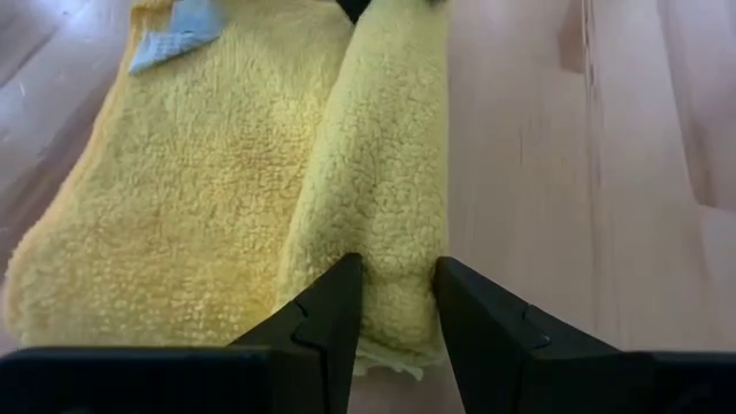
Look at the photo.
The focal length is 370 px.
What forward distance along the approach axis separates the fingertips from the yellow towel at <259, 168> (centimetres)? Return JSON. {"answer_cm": 2.6}
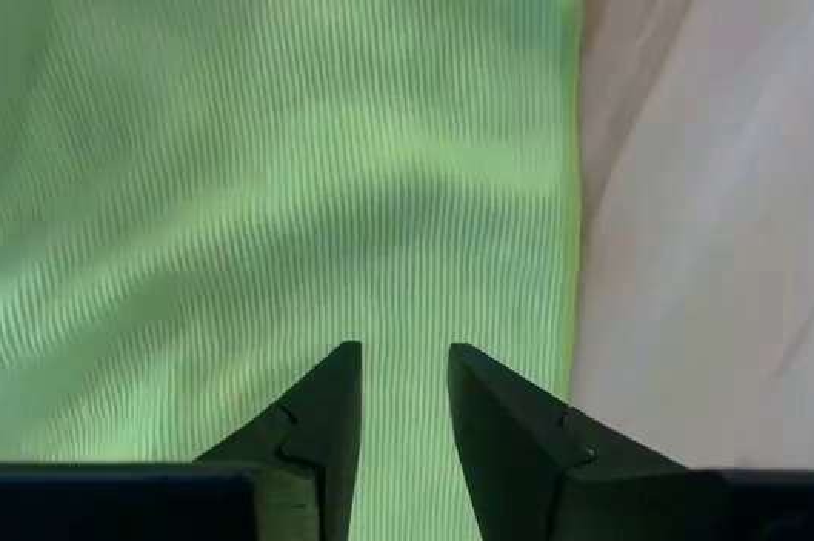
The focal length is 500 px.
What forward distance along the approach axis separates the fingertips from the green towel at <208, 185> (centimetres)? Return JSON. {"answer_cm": 4.7}
